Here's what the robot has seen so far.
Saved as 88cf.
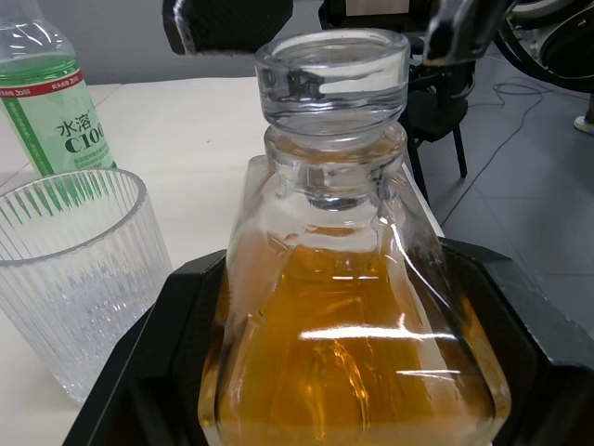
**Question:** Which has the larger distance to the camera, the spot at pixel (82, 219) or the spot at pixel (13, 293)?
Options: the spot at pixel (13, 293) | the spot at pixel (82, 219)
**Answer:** the spot at pixel (82, 219)

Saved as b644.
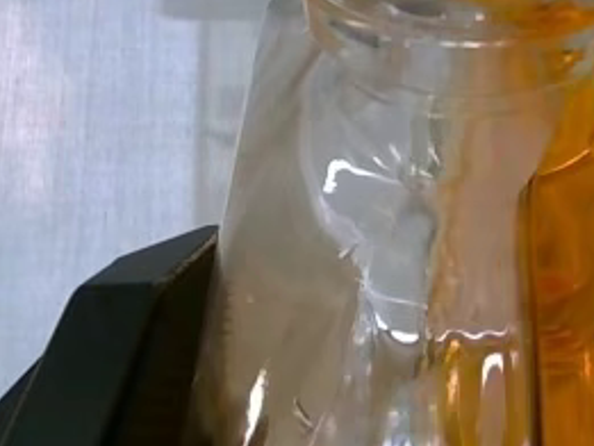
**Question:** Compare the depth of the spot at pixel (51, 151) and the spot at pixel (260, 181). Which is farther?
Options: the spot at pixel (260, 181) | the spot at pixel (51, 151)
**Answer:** the spot at pixel (51, 151)

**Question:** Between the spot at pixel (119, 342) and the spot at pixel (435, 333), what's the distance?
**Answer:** 2.5 cm

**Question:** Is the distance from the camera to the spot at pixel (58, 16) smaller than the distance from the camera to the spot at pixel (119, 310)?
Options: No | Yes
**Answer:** No

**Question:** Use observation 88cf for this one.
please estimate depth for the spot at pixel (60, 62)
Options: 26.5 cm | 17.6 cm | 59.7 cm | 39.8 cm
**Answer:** 26.5 cm

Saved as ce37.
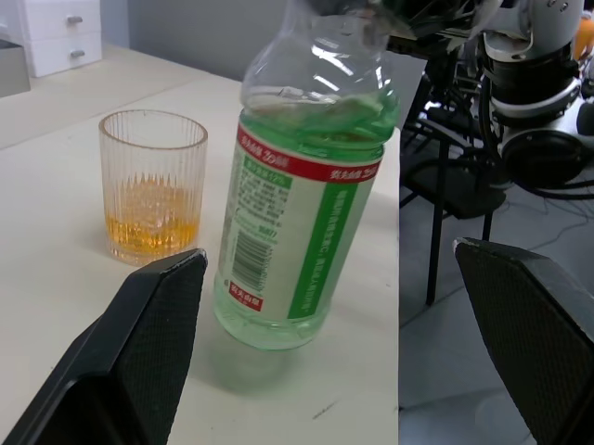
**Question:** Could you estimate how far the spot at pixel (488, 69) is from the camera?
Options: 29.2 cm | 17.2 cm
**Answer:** 29.2 cm

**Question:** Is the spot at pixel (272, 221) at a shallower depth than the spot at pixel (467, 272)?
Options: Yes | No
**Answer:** No

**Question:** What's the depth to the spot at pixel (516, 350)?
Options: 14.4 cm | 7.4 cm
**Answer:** 7.4 cm

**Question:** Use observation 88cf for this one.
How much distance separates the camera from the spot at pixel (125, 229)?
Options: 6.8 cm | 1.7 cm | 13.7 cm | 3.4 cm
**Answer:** 13.7 cm

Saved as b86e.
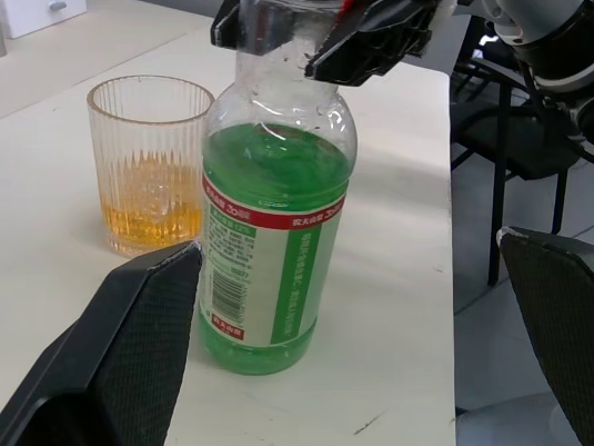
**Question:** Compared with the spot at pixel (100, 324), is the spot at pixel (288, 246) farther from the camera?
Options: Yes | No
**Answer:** Yes

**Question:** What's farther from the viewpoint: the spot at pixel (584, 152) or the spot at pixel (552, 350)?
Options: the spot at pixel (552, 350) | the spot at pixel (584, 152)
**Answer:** the spot at pixel (584, 152)

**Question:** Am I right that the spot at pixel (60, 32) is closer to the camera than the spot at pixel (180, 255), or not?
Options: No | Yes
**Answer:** No

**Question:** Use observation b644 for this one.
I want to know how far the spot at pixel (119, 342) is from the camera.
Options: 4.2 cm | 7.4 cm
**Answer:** 7.4 cm

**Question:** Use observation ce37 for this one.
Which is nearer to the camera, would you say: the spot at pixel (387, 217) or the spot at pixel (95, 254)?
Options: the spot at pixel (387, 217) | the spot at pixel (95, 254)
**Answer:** the spot at pixel (95, 254)

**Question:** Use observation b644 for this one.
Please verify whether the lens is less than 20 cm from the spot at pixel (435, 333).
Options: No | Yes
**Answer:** Yes

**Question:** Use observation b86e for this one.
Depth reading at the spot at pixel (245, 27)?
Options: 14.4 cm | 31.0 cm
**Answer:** 14.4 cm

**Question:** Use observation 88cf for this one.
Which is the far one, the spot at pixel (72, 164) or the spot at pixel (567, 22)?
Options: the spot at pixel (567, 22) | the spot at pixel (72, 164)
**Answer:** the spot at pixel (72, 164)

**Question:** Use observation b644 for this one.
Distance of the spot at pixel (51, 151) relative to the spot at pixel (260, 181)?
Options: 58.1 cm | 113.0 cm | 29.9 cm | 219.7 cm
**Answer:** 58.1 cm

